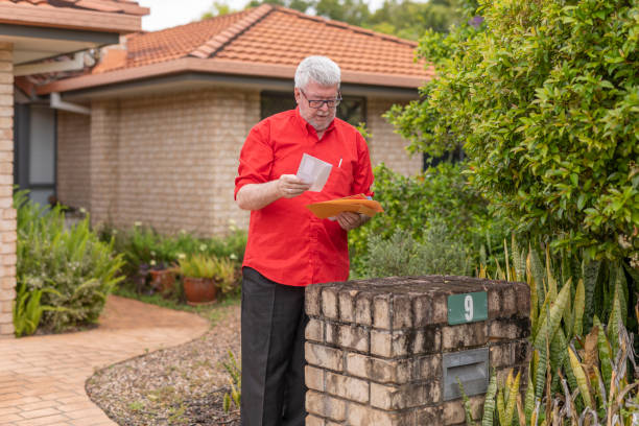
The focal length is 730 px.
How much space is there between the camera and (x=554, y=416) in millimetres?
3113

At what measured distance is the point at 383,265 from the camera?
534 centimetres

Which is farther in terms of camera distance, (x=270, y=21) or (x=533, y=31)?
(x=270, y=21)

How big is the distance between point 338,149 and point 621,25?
56.3 inches

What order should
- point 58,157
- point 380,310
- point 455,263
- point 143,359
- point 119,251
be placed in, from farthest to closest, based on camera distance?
1. point 58,157
2. point 119,251
3. point 143,359
4. point 455,263
5. point 380,310

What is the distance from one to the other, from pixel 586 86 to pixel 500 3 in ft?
2.91

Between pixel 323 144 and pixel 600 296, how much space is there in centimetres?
193

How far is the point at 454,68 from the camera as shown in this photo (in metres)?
4.62

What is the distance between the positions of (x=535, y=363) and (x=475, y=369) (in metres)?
0.49

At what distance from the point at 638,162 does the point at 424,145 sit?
9.84 feet

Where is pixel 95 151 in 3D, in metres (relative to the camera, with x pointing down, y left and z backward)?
(-1.13, 4.14, -13.48)

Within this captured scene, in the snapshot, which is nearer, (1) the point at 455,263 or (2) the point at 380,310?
(2) the point at 380,310

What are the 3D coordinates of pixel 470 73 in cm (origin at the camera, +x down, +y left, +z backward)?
(-76, -82, -396)

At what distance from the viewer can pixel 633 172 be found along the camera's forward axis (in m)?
3.06

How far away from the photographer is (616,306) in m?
3.70

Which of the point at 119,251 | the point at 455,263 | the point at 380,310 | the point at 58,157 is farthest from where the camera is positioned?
the point at 58,157

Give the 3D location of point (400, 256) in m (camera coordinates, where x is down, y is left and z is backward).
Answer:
(0.32, -0.59, -5.31)

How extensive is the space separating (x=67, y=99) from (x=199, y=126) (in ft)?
11.5

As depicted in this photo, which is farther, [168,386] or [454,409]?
[168,386]

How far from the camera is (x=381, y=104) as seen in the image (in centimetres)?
1267

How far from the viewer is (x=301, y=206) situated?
11.9ft

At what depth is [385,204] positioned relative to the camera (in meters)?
6.35

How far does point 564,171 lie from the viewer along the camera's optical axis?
3215 millimetres
